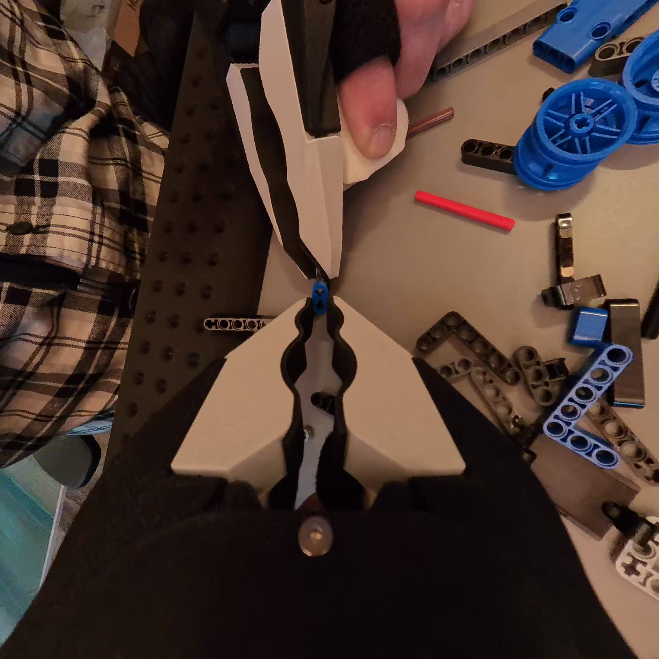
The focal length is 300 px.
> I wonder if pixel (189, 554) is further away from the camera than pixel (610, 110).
no
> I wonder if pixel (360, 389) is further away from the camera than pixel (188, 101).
no
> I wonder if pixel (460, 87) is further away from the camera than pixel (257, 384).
yes
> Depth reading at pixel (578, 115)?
approx. 111 millimeters
